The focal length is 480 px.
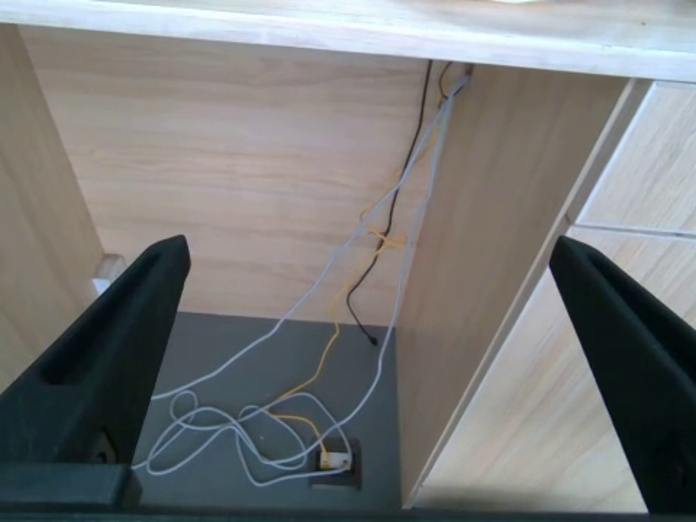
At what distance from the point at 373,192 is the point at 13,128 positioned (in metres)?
0.656

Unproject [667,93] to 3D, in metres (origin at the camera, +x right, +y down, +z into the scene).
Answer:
(0.203, -0.106, 0.317)

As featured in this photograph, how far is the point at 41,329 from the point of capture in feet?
3.060

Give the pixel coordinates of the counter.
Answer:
(238,18)

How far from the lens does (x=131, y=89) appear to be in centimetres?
88.7

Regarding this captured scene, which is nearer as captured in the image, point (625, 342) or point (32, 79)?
point (625, 342)

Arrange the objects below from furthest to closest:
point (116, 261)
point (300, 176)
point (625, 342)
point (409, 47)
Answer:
1. point (116, 261)
2. point (300, 176)
3. point (409, 47)
4. point (625, 342)

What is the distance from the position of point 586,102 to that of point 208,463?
1025mm

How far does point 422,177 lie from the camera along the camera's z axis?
97.7 cm

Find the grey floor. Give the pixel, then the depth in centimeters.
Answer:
(206,342), 126.6 centimeters

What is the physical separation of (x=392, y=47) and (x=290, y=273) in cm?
94.0

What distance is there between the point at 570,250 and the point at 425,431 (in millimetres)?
819

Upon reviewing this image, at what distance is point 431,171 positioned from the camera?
38.07 inches

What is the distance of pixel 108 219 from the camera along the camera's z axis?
111.6 cm

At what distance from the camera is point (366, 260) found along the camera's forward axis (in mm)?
1160

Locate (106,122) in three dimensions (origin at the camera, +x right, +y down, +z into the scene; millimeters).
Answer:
(-462, -265, 936)

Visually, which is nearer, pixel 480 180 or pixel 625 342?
pixel 625 342

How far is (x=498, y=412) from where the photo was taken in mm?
643

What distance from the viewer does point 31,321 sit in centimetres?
90.0
